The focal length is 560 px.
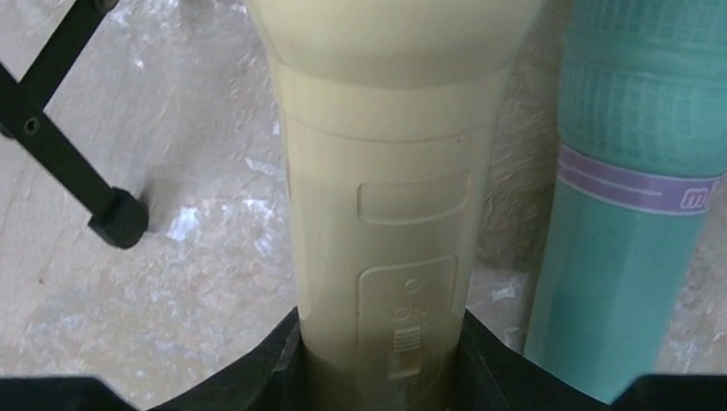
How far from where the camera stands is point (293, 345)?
0.354 ft

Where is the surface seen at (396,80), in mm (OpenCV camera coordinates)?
(4, -16, 70)

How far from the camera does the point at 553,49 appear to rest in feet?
0.486

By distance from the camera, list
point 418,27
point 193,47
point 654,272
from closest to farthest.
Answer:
point 418,27 < point 654,272 < point 193,47

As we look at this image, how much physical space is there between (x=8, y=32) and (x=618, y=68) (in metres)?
0.190

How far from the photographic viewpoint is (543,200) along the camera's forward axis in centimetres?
16.2

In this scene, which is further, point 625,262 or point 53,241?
point 53,241

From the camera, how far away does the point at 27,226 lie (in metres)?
0.215

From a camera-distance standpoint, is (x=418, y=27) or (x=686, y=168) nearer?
(x=418, y=27)

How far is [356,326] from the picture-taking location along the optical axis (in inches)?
3.83

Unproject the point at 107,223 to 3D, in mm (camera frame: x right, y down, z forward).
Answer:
(-80, 6, 180)

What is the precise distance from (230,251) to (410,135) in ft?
0.439

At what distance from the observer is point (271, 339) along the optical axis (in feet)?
0.378

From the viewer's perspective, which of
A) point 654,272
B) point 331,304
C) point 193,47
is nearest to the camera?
point 331,304

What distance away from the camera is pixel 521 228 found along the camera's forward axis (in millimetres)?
167

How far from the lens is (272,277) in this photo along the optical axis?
0.640ft

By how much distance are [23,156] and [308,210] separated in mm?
163

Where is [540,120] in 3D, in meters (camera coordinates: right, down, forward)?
(0.050, -0.024, 0.155)

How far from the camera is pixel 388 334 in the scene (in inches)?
3.84

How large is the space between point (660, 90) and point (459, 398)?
7.4 centimetres

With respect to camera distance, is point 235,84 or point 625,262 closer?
point 625,262

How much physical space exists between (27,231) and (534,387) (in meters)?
0.202

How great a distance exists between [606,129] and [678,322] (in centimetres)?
8.2
